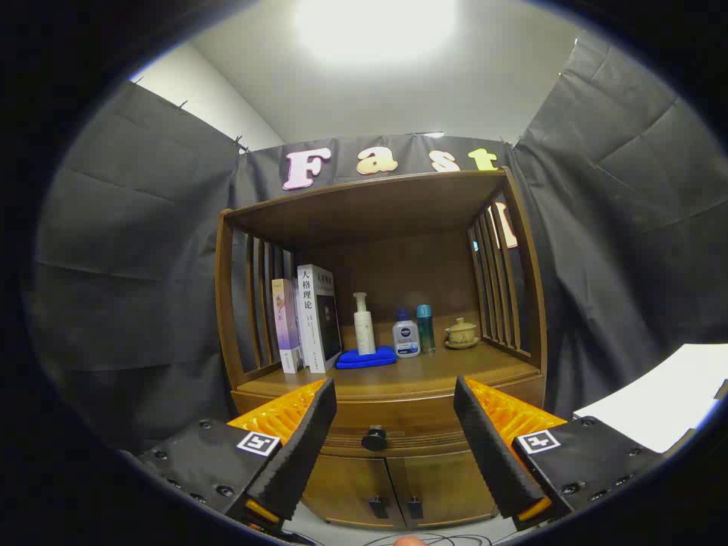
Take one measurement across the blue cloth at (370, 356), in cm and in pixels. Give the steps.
Real span ≈ 12.8 cm
Edge pixels: (337, 361), (394, 354)
Apparent span = √((394 − 337)² + (361 − 354)²) = 57 px
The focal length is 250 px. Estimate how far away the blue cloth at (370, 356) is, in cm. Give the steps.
Distance from the camera = focal length × real span ÷ apparent span = 250 × 12.8 ÷ 57 = 56.1 cm
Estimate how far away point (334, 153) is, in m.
1.272
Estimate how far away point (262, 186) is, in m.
1.123
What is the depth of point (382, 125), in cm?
210.5
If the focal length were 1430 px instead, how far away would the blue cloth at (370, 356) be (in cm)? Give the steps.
Distance from the camera = focal length × real span ÷ apparent span = 1430 × 12.8 ÷ 57 = 321.1 cm
